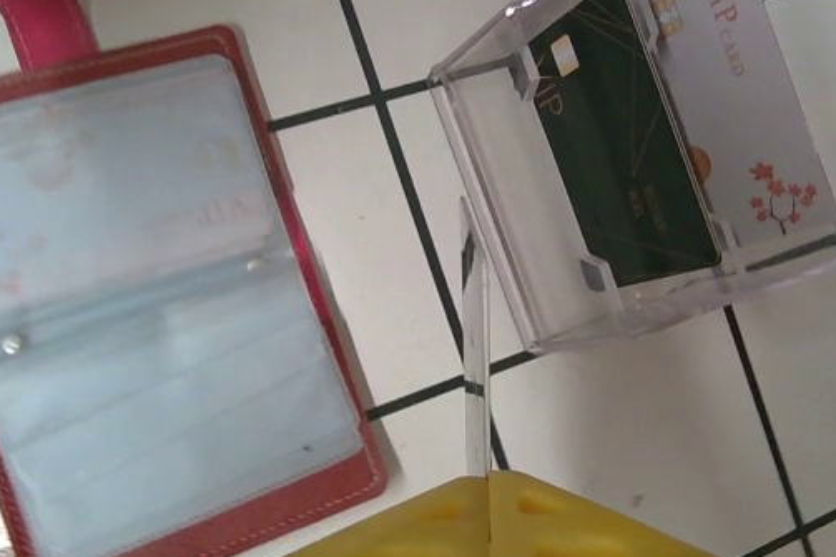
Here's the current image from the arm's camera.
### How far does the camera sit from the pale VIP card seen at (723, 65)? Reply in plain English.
191 mm.

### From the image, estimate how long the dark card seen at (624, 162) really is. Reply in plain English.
Maybe 84 mm.

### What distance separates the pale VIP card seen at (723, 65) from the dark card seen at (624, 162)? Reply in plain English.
Approximately 40 mm.

